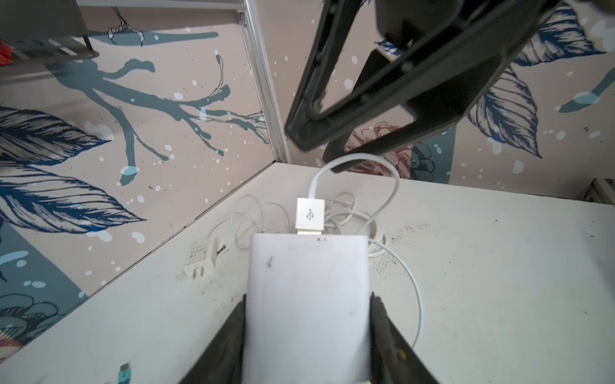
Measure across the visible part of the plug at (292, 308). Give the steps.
Actual size ≈ 4.7 cm
Endpoints: (245, 308), (369, 308)
Size in pixels = 369 - 245 = 124 px
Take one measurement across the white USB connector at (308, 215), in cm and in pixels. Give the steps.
Actual size ≈ 1.2 cm
Endpoints: (295, 215), (324, 217)
Size in pixels = √((324 - 295)² + (217 - 215)²) = 29 px
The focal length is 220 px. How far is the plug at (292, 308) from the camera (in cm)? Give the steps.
Distance = focal length · actual size / size in pixels = 220 · 4.7 / 124 = 8.3 cm
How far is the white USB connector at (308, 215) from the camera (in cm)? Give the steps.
Distance = focal length · actual size / size in pixels = 220 · 1.2 / 29 = 9.1 cm
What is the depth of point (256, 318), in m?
0.078
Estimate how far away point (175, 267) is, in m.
0.398
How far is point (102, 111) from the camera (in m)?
0.397
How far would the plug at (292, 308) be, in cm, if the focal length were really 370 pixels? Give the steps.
Distance = focal length · actual size / size in pixels = 370 · 4.7 / 124 = 14.0 cm
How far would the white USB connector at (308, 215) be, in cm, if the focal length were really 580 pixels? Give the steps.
Distance = focal length · actual size / size in pixels = 580 · 1.2 / 29 = 24.0 cm
